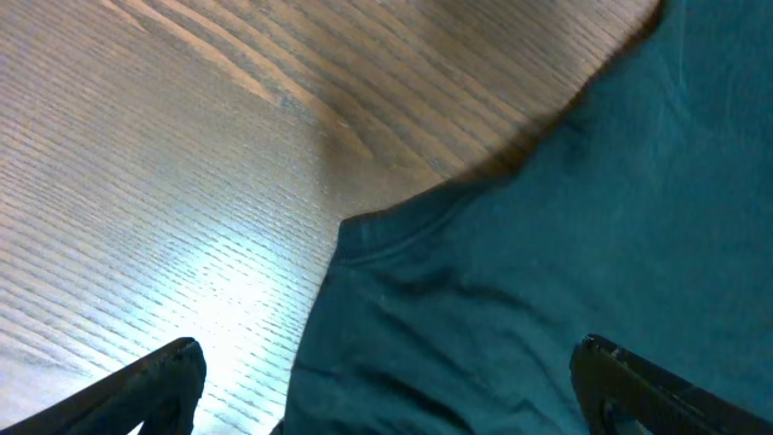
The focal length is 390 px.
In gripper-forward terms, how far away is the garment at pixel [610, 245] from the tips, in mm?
roughly 150 mm
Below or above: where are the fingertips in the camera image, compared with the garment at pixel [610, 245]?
below
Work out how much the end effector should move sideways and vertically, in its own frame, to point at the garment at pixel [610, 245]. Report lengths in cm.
14.5 cm right; 5.6 cm down
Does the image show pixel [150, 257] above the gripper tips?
yes
